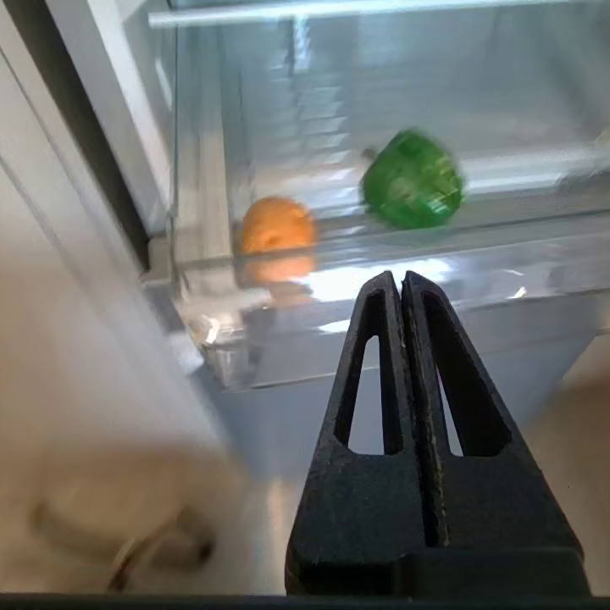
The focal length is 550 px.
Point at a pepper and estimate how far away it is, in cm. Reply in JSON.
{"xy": [413, 183], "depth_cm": 51.2}
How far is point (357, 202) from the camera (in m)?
0.569
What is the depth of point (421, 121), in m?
0.608
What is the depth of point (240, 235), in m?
0.470
